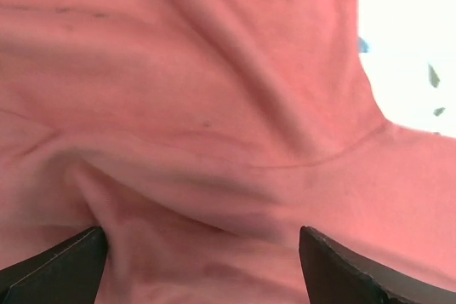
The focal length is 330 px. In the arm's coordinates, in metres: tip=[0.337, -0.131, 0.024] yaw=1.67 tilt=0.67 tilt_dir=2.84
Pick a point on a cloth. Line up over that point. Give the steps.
Cloth: at (192, 112)
Where the gripper would land: (193, 221)
Error right in the picture ~ 0.000 m
Error up in the picture ~ 0.052 m
Picture right, in the arm's axes = (cos(yaw), sin(yaw)) = (cos(1.67), sin(1.67)) = (-0.099, 0.995)
Picture up, in the arm's axes = (-sin(yaw), cos(yaw)) = (-0.995, -0.099)
Move = error right * picture right + error up * picture up = 0.000 * (-0.099, 0.995) + 0.052 * (-0.995, -0.099) = (-0.052, -0.005) m
New position = tip + move = (0.337, -0.131) + (-0.052, -0.005) = (0.285, -0.136) m
Length of the move = sqrt((-0.052)**2 + (-0.005)**2) = 0.052 m
Lined up to begin with (within 0.02 m)? 0.052 >= 0.02, so no
